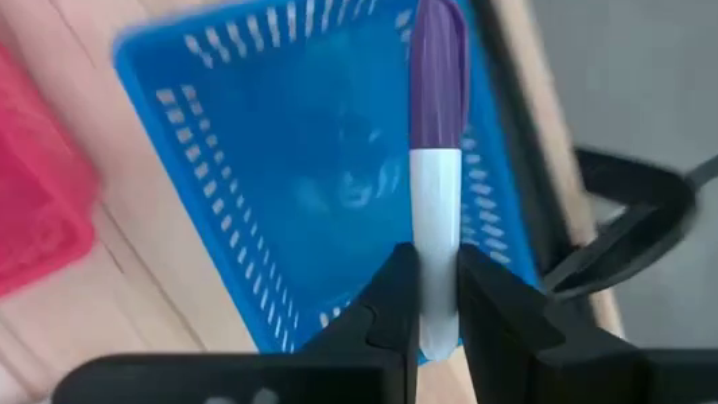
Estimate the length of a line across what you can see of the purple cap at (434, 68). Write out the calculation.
True size ≈ 1.4 cm
Opposite edges: (410, 68), (468, 68)
Size in the image = 468 - 410 = 58 px
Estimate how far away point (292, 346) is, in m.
0.19
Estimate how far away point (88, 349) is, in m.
0.20
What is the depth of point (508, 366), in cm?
6.8
